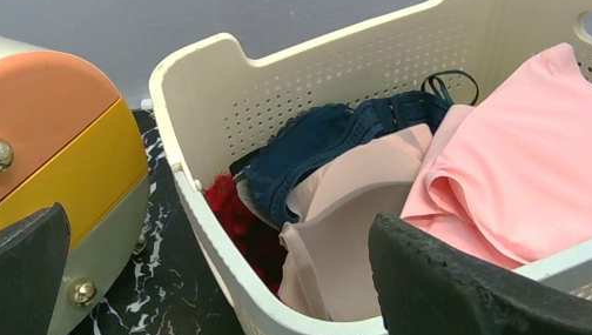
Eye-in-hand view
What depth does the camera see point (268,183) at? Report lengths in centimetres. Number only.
40.3
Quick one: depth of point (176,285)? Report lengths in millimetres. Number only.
453
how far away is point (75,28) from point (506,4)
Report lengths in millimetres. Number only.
462
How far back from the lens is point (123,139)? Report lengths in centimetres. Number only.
38.2
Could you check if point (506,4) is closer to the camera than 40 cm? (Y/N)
N
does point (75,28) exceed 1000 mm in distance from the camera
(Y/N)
N
